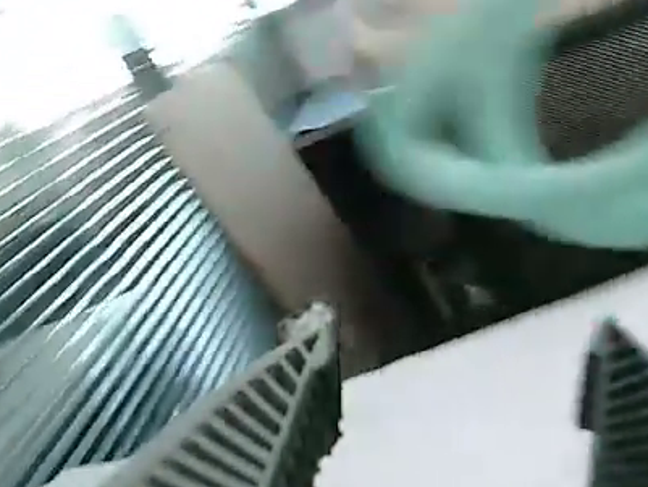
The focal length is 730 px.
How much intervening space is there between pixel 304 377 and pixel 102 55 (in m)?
1.109

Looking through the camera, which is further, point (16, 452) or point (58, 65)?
point (58, 65)

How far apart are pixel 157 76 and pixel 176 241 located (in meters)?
0.325

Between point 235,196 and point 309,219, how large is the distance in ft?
0.781

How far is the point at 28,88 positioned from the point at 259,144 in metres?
0.522

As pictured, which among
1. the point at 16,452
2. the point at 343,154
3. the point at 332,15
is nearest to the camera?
the point at 16,452

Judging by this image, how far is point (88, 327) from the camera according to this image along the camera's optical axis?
2.891 ft

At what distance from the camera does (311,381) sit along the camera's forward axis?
11.4cm

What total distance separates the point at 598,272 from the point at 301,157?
0.923 m

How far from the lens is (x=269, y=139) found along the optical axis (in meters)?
1.455

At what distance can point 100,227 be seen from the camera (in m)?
0.968

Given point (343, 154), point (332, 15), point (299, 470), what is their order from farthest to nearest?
point (332, 15), point (343, 154), point (299, 470)

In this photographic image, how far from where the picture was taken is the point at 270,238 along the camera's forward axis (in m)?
1.253

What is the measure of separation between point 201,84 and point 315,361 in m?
1.247

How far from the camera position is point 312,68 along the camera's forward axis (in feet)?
6.820

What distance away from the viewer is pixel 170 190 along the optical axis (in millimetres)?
1113

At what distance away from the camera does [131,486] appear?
0.303ft

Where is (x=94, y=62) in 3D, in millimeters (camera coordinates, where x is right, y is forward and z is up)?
(-340, 1102, 270)

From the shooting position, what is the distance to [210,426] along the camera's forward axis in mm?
102

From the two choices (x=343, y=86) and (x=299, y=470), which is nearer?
(x=299, y=470)

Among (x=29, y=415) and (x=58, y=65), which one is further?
(x=58, y=65)

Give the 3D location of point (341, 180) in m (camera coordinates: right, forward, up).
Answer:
(0.039, 1.614, 0.140)

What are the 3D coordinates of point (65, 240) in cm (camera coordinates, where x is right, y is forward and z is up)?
(-30.8, 90.5, 0.5)
